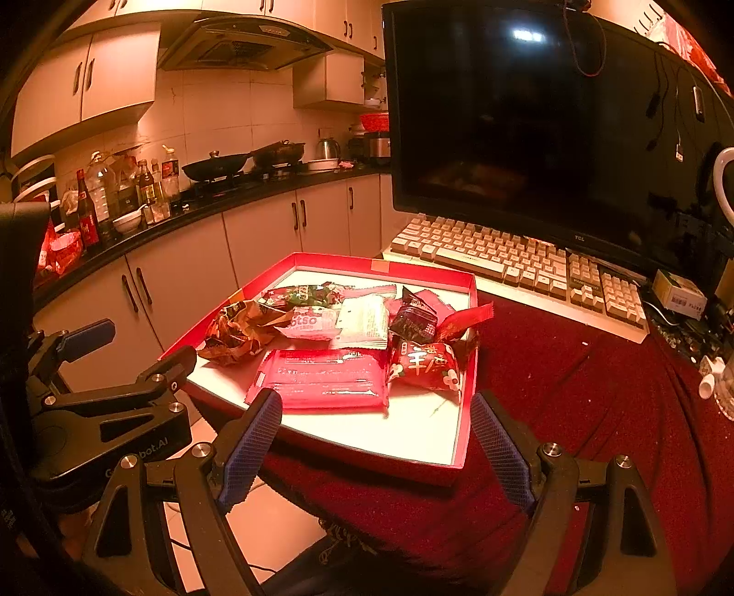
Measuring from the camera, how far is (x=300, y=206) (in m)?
1.164

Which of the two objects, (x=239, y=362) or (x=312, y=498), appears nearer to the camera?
(x=312, y=498)

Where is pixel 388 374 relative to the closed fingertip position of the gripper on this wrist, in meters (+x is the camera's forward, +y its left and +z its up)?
(0.085, -0.009, -0.007)

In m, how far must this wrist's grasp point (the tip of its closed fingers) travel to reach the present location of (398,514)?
0.083

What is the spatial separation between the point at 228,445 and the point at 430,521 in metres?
0.128

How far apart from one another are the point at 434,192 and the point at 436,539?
51.1 centimetres

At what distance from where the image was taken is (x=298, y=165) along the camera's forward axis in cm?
136.9

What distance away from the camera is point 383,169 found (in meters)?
1.596

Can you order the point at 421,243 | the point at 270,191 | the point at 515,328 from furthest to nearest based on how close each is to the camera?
the point at 270,191, the point at 421,243, the point at 515,328

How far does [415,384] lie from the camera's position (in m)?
0.216

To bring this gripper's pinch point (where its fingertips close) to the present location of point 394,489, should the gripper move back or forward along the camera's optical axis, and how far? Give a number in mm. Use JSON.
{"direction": "forward", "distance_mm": 25}

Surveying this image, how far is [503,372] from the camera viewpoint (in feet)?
0.795

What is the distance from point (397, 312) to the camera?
9.88 inches

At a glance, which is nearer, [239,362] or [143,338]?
[239,362]

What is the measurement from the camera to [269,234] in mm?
1066

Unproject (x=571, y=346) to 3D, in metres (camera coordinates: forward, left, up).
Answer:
(0.269, -0.227, -0.033)

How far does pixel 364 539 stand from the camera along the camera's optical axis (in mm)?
134

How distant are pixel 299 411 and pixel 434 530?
0.130 metres

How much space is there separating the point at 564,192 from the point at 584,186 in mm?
41

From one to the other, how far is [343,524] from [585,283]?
0.440 meters

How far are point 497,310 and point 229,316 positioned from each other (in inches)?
11.93

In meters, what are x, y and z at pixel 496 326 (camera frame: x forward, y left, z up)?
(0.303, -0.138, -0.011)

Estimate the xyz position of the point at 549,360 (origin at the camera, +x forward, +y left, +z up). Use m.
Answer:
(0.253, -0.182, -0.045)

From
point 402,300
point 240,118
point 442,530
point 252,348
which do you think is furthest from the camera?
point 240,118

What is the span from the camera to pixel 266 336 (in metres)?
0.248

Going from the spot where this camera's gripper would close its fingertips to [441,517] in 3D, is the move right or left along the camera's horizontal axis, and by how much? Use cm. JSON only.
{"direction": "right", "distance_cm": 3.8}

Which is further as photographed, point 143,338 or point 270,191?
point 270,191
